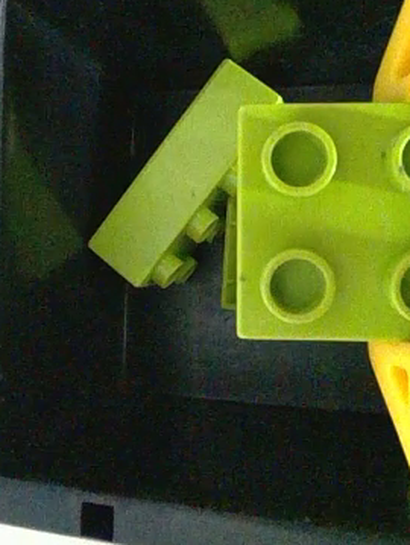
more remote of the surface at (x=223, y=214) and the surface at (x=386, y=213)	The surface at (x=223, y=214).
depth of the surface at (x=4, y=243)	12.6 cm.
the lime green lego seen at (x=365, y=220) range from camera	8.0 cm.
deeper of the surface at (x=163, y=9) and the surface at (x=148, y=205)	The surface at (x=148, y=205).
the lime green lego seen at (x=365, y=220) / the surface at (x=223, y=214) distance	9.2 cm.
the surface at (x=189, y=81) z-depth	18.2 cm.
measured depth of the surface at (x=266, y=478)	12.9 cm.
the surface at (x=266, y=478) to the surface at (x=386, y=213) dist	7.1 cm.
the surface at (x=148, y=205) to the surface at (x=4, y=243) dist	4.6 cm.
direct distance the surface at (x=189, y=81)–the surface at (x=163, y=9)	5.2 cm.
